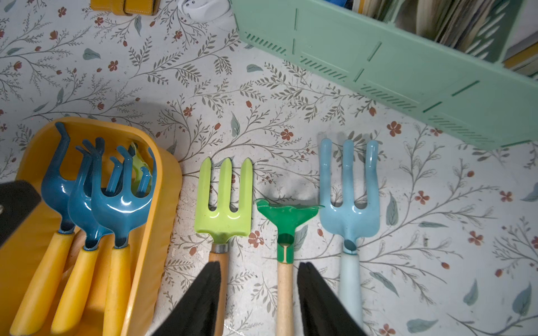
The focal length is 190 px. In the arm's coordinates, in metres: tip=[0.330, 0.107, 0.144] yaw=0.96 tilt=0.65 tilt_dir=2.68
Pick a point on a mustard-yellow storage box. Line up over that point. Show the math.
Mustard-yellow storage box: pixel (167, 186)
Where the gripper would land: (275, 231)
Error right in the image: about -0.114 m
Error up in the image: about 0.047 m
Image right, in the arm's axes = (cos(yaw), sin(yaw)) = (cos(0.96), sin(0.96)) = (0.574, 0.819)
Image up, in the arm's axes = (-sin(yaw), cos(yaw)) = (-0.819, 0.574)
Move = error right * image right + error up * image up = -0.114 * (0.574, 0.819) + 0.047 * (-0.819, 0.574) = (-0.104, -0.066) m
Target = tip + move = (0.330, 0.107) + (-0.104, -0.066) = (0.226, 0.041) m
Distance to move = sqrt((-0.104)^2 + (-0.066)^2) = 0.123 m
Lined up to begin with (within 0.02 m)? 0.123 >= 0.02, so no
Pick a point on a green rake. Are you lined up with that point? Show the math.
Green rake: pixel (287, 214)
Where the gripper would land: (275, 231)
Error right in the image: about 0.015 m
Error up in the image: about 0.019 m
Image right, in the arm's axes = (cos(yaw), sin(yaw)) = (cos(0.96), sin(0.96)) = (0.574, 0.819)
Image up, in the arm's axes = (-sin(yaw), cos(yaw)) = (-0.819, 0.574)
Move = error right * image right + error up * image up = 0.015 * (0.574, 0.819) + 0.019 * (-0.819, 0.574) = (-0.007, 0.023) m
Target = tip + move = (0.330, 0.107) + (-0.007, 0.023) = (0.323, 0.130) m
Distance to move = sqrt((-0.007)^2 + 0.023^2) = 0.024 m
Lined up (within 0.02 m)? 0.024 >= 0.02, so no
